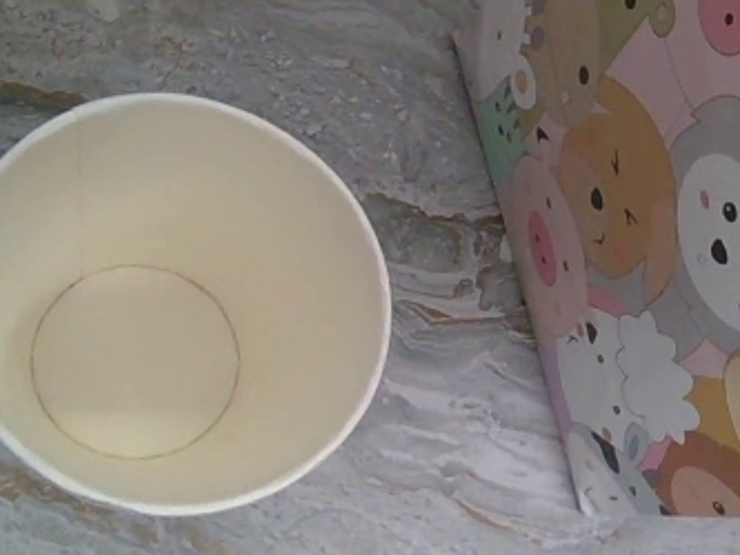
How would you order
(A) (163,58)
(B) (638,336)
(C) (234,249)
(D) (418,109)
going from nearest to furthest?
1. (C) (234,249)
2. (B) (638,336)
3. (A) (163,58)
4. (D) (418,109)

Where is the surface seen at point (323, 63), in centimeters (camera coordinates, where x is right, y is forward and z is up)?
(-1.7, 35.3, 8.4)

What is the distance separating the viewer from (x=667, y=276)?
26.0 cm

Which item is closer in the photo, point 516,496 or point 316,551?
point 316,551

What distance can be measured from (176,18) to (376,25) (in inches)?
3.07

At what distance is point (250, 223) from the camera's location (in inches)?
9.39

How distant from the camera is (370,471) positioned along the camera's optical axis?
1.061ft

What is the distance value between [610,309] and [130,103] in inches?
6.82

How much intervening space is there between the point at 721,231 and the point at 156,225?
0.159 meters

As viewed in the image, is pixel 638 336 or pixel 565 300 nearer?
pixel 638 336

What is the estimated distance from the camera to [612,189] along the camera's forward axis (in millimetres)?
278

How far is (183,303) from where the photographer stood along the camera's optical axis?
11.47 inches

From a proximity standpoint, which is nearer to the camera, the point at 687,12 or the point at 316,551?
the point at 687,12

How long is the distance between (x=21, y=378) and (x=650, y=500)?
0.677 feet

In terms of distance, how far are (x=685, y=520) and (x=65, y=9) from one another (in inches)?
12.42

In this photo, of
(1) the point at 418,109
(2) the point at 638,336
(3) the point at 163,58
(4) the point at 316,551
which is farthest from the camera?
(1) the point at 418,109

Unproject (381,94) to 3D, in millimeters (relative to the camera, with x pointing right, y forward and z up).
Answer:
(5, 358, 73)

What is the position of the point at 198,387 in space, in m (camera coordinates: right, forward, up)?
(-0.054, 0.288, -0.036)

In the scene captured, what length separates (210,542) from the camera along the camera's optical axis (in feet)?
0.986

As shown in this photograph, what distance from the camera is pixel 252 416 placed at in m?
0.264

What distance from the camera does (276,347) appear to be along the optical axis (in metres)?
0.262

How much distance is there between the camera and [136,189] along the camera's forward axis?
9.11 inches

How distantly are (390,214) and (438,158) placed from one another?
3.4 centimetres
